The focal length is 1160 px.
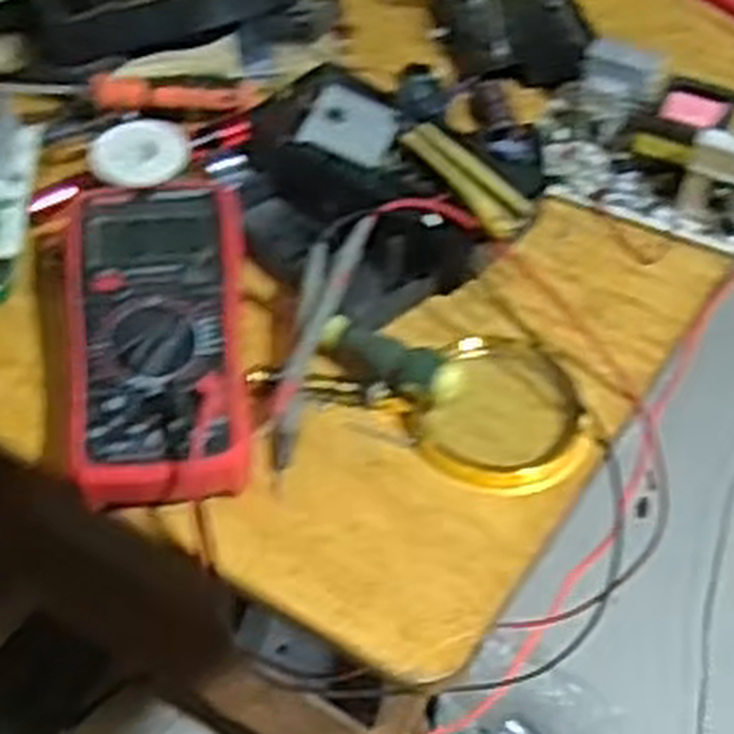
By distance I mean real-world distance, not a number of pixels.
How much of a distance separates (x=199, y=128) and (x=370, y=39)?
0.501 ft

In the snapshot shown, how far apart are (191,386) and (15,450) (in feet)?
0.35

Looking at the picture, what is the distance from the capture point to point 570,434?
0.59m

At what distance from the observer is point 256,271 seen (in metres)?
0.67

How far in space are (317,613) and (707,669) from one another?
0.67 m

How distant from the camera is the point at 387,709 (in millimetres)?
945

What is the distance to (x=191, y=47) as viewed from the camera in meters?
0.77

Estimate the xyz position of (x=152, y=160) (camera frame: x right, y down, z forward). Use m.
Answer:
(-0.119, -0.114, 0.659)

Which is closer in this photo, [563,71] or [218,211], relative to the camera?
[218,211]

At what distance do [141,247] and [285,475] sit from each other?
14.3cm

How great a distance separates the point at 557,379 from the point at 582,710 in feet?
1.50

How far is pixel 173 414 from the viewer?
55.1 centimetres

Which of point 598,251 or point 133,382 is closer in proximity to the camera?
point 133,382

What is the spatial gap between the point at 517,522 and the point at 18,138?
0.38m

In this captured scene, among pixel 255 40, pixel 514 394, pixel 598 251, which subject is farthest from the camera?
pixel 255 40

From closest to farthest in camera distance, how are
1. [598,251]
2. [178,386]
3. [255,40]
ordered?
1. [178,386]
2. [598,251]
3. [255,40]

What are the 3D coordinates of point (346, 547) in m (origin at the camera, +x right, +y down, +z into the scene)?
(-0.010, 0.088, 0.558)

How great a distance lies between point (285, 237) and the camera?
0.69m

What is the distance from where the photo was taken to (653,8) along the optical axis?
844mm

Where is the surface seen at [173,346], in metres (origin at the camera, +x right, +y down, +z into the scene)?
(-0.095, -0.010, 0.578)

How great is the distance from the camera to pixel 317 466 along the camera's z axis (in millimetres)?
585

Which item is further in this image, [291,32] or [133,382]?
[291,32]

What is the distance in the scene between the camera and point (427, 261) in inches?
25.73
